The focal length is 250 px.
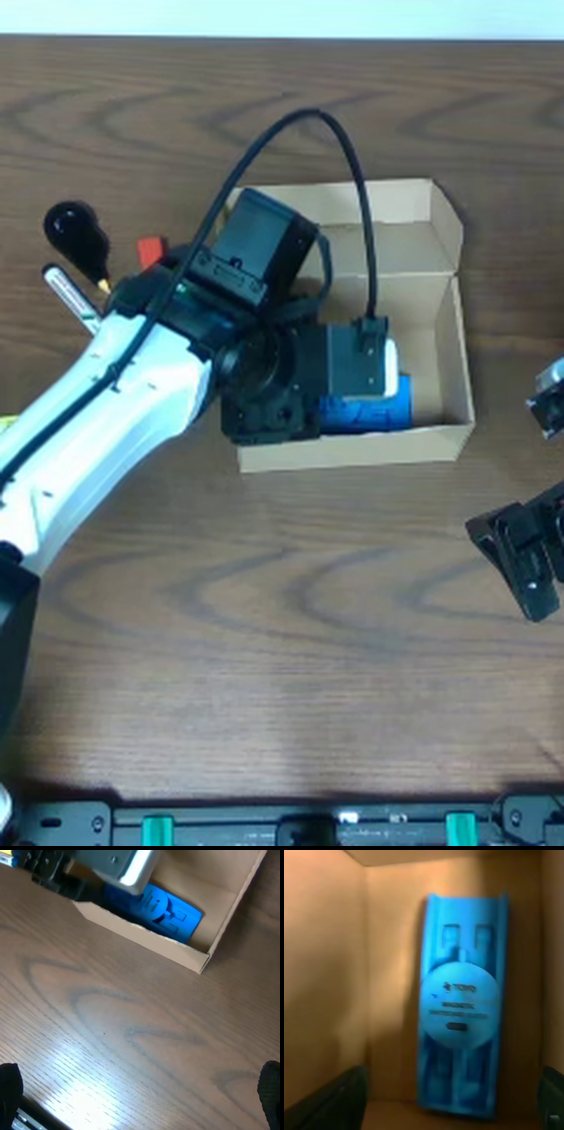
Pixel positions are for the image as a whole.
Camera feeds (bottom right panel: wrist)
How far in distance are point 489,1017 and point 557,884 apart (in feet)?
0.265

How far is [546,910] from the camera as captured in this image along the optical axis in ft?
0.498

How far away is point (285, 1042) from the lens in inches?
5.33

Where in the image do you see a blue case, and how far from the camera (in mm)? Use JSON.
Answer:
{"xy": [461, 1005], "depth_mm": 153}

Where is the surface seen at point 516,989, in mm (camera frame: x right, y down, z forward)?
(65, 0, 171)

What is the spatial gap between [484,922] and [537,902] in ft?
0.128

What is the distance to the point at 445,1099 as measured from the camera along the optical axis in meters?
0.165

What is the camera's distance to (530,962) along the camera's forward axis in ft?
0.548

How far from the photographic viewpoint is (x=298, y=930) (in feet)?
0.460

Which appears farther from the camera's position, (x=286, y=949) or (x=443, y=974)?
(x=443, y=974)

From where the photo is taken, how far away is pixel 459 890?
18.2cm

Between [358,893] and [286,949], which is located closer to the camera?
[286,949]

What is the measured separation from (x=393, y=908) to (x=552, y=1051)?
5.89 inches

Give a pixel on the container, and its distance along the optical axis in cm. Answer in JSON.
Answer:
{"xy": [299, 966], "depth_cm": 14.2}

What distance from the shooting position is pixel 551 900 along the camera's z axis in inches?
5.45

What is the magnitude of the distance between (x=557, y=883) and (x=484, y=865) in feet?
0.226

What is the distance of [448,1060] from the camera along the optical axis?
0.163 m

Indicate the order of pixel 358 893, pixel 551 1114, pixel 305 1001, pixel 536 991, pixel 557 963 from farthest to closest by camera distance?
pixel 358 893, pixel 536 991, pixel 305 1001, pixel 557 963, pixel 551 1114

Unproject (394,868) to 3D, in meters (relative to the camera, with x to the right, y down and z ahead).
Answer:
(-0.022, -0.094, 0.197)
